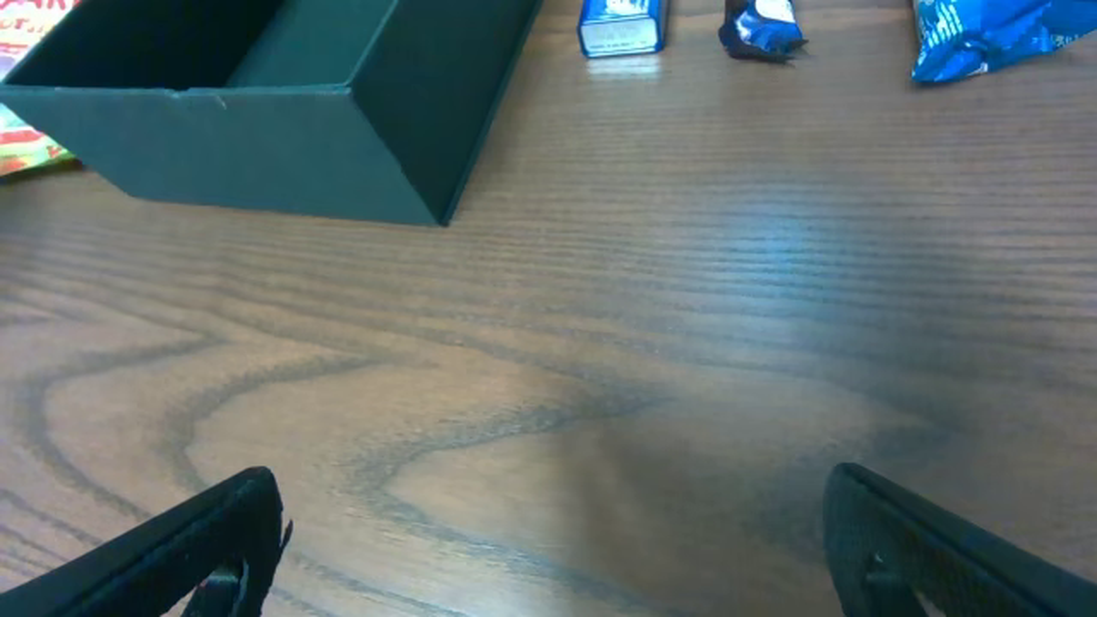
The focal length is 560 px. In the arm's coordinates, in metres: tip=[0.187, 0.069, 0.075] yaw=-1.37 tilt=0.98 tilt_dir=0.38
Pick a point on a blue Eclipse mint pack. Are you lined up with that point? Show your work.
Blue Eclipse mint pack: pixel (760, 33)
Spot straight below the gripper: (616, 562)
Gap right in the image ≈ 0.076 m
Gap up in the image ≈ 0.201 m
Image right, in the arm's axes = (cos(yaw), sin(yaw)) = (cos(-1.37), sin(-1.37)) = (0.199, -0.980)
Image up, in the arm's axes = (-sin(yaw), cos(yaw)) = (0.980, 0.199)
Move = gap right × image right + gap up × image up = 0.076 × (0.199, -0.980) + 0.201 × (0.980, 0.199) = (0.212, -0.034) m
Goal = tip + move = (0.187, 0.069) + (0.212, -0.034) = (0.399, 0.035) m
Length of the move = √(0.212² + (-0.034)²) = 0.215 m
Lined up (within 0.02 m)? 0.215 ≥ 0.02, so no
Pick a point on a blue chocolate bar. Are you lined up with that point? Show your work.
Blue chocolate bar: pixel (626, 31)
Spot straight below the gripper: (616, 562)
Gap right in the image ≈ 0.021 m
Gap up in the image ≈ 0.227 m
Image right, in the arm's axes = (cos(yaw), sin(yaw)) = (cos(-1.37), sin(-1.37)) = (0.199, -0.980)
Image up, in the arm's axes = (-sin(yaw), cos(yaw)) = (0.980, 0.199)
Move = gap right × image right + gap up × image up = 0.021 × (0.199, -0.980) + 0.227 × (0.980, 0.199) = (0.227, 0.025) m
Goal = tip + move = (0.187, 0.069) + (0.227, 0.025) = (0.414, 0.094) m
Length of the move = √(0.227² + 0.025²) = 0.228 m
Lined up (within 0.02 m)? 0.228 ≥ 0.02, so no
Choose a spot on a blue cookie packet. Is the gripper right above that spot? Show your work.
Blue cookie packet: pixel (981, 35)
Spot straight below the gripper: (616, 562)
Gap right in the image ≈ 0.145 m
Gap up in the image ≈ 0.166 m
Image right, in the arm's axes = (cos(yaw), sin(yaw)) = (cos(-1.37), sin(-1.37)) = (0.199, -0.980)
Image up, in the arm's axes = (-sin(yaw), cos(yaw)) = (0.980, 0.199)
Move = gap right × image right + gap up × image up = 0.145 × (0.199, -0.980) + 0.166 × (0.980, 0.199) = (0.192, -0.109) m
Goal = tip + move = (0.187, 0.069) + (0.192, -0.109) = (0.379, -0.040) m
Length of the move = √(0.192² + (-0.109)²) = 0.221 m
Lined up (within 0.02 m)? 0.221 ≥ 0.02, so no
